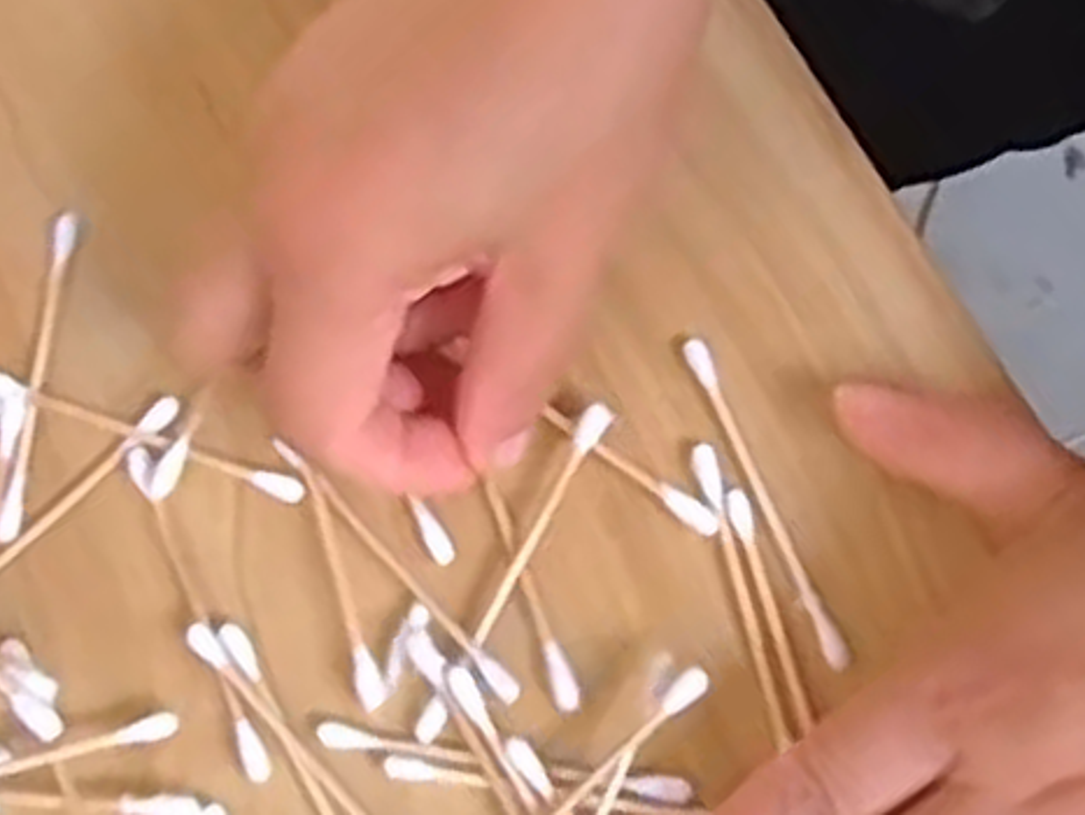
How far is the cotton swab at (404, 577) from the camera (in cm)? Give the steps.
Edge pixels: (273, 443), (514, 700)
True size ≈ 6.9 cm
Size in the image = √((514 − 273)² + (700 − 443)²) = 352 px
Focal length ≈ 1610 px
Distance from the camera = focal length × true size / size in the image = 1610 × 6.9 / 352 = 31.6 cm
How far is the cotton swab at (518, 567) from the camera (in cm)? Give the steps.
Edge pixels: (603, 404), (421, 740)
True size ≈ 7.5 cm
Size in the image = √((603 − 421)² + (740 − 404)²) = 382 px
Distance from the camera = focal length × true size / size in the image = 1610 × 7.5 / 382 = 31.6 cm
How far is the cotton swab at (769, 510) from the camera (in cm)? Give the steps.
Edge pixels: (688, 338), (844, 668)
True size ≈ 7.3 cm
Size in the image = √((844 − 688)² + (668 − 338)²) = 365 px
Distance from the camera = focal length × true size / size in the image = 1610 × 7.3 / 365 = 32.2 cm
